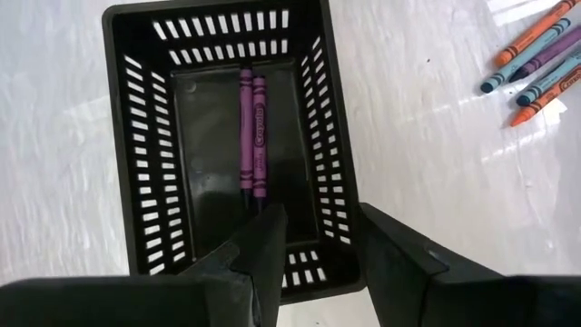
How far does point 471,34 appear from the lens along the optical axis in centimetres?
21.8

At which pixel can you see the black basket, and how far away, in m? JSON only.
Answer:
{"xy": [313, 110], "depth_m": 0.186}

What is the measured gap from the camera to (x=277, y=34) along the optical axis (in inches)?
6.90

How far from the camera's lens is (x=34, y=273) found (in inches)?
7.11

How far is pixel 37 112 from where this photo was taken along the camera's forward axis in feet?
0.61

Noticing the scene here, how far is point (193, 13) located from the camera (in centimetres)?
15.2

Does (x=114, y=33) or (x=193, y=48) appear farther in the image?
(x=193, y=48)

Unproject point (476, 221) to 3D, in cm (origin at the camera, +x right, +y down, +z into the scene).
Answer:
(13.0, 3.9, 20.7)

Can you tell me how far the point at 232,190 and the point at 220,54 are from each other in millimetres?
88

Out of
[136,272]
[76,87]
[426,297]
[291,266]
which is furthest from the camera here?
[76,87]

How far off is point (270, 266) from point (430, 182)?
16.9 cm

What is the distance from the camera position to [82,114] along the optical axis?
0.622 feet

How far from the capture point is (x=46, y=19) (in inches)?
7.54

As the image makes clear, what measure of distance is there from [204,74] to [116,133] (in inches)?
3.05

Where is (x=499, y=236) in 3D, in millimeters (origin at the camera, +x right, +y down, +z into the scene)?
(147, 50, 207)

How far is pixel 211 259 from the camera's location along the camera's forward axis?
6.5 cm

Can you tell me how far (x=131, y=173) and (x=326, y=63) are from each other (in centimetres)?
11.2

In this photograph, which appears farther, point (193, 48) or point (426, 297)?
point (193, 48)
